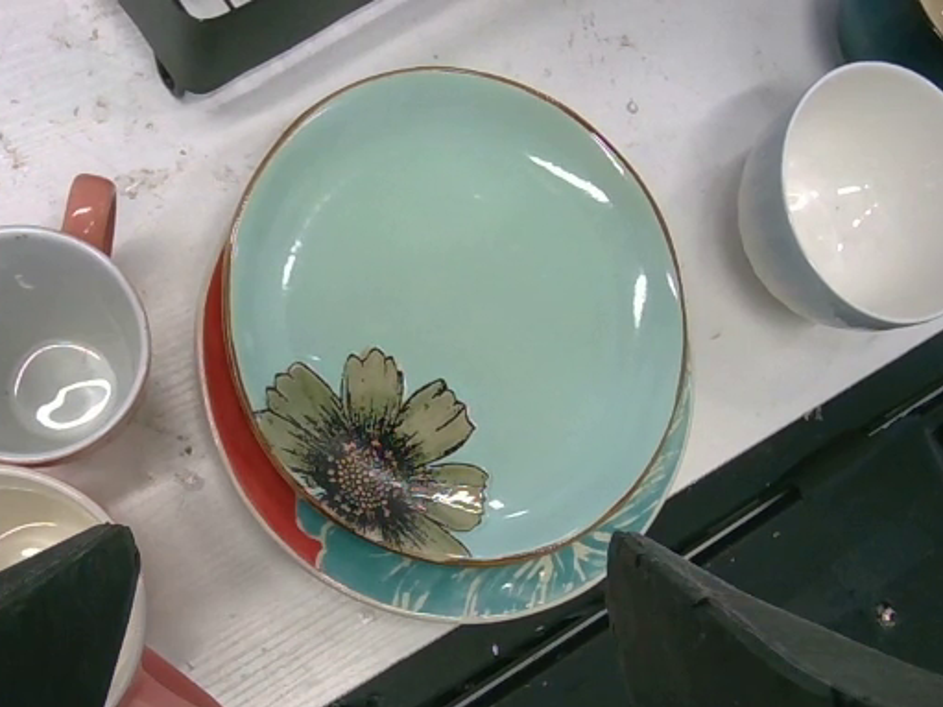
to line up with the flower plate seen at (456,314), should the gripper go left or right? right
For the red plate seen at (235,445) to reach the location of the flower plate seen at (456,314), what distances along the camera's left/right, up/down and forward/back are needed? Use cm. A rough figure will do. right: 9 cm, then up: 6 cm, then forward: 4 cm
